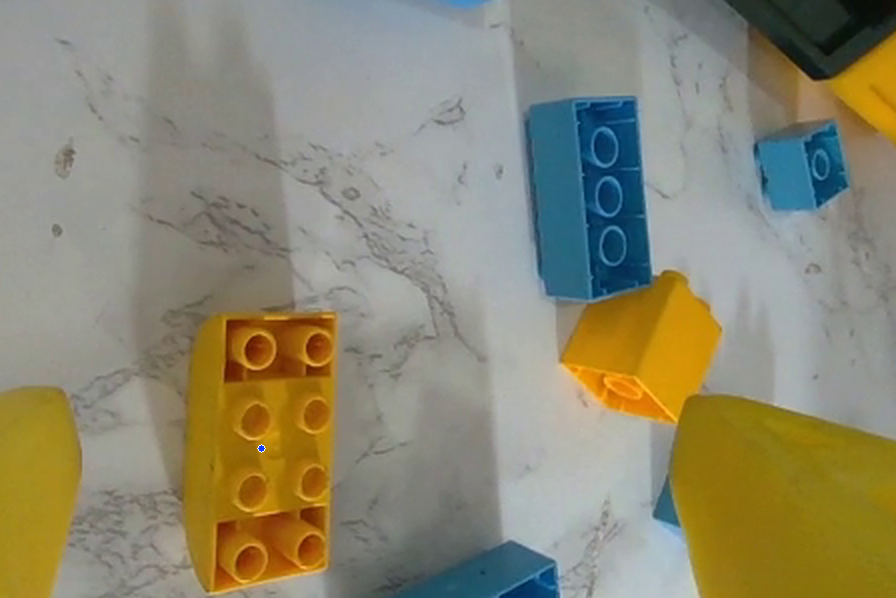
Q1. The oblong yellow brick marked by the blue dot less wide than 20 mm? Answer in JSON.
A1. {"result": false}

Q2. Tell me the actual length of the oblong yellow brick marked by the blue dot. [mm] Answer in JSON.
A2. {"result_mm": 61}

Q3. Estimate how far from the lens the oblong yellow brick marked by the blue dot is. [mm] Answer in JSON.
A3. {"result_mm": 184}

